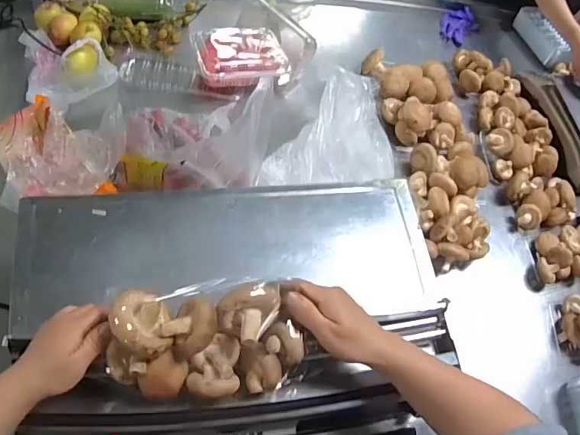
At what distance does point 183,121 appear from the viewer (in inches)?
30.05

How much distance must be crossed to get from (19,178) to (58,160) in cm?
6.8

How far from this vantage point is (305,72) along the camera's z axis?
2.902ft

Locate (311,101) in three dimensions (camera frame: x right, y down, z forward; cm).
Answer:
(4.2, -22.3, 89.3)

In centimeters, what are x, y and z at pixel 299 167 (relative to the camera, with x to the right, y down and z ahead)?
(1.5, -8.2, 77.1)

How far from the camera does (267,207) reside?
0.55 meters

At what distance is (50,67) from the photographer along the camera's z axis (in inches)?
30.57

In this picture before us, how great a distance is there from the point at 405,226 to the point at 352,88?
1.158 ft

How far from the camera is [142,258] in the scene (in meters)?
0.49

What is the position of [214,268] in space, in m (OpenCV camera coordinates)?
(-0.080, 0.055, 0.501)

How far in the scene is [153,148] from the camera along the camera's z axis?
2.150 ft

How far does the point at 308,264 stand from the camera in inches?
20.40

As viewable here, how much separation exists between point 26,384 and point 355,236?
38.8cm

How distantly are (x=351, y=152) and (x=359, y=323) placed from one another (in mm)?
429

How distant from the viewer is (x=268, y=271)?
0.51 meters

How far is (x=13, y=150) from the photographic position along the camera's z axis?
0.64 metres

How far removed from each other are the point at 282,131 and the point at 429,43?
485 millimetres
